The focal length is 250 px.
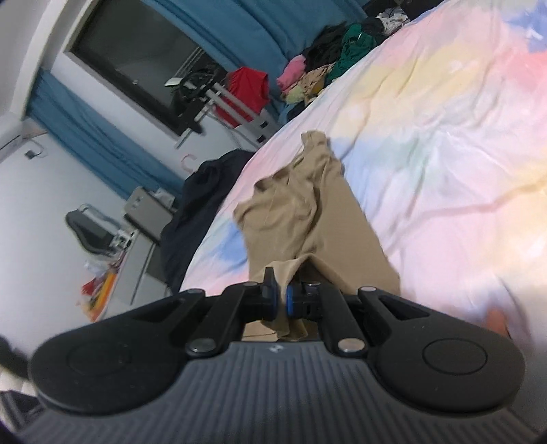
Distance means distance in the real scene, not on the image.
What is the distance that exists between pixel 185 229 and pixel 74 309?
3.967ft

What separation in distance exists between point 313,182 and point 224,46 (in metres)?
1.41

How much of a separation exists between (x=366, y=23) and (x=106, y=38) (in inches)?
76.56

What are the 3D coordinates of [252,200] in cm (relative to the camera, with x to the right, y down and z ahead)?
(-5.7, -3.0, 54.2)

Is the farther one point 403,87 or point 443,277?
point 403,87

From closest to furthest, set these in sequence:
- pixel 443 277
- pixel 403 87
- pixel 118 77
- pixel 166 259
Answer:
pixel 443 277, pixel 403 87, pixel 166 259, pixel 118 77

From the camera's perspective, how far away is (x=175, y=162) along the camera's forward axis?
78.45 inches

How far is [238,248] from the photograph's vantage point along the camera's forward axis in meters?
0.58

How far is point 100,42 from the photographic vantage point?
1323mm

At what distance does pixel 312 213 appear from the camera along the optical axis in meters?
0.44

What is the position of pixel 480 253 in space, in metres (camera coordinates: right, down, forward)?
(0.219, 0.042, 0.210)

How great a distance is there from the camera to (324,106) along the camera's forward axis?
65.5 centimetres

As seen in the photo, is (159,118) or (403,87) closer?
(403,87)

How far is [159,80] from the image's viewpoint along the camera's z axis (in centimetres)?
165.0

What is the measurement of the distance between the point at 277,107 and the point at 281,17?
0.63 meters

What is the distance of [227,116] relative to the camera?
1270 millimetres

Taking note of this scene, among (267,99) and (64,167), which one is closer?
(267,99)

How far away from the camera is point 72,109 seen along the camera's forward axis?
1467 mm

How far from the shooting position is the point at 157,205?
64.51 inches

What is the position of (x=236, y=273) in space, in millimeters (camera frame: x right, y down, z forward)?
(-94, 129, 539)

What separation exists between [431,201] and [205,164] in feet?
2.33

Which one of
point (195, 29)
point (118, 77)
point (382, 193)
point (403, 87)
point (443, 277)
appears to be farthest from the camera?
point (118, 77)

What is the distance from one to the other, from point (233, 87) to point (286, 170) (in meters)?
0.99
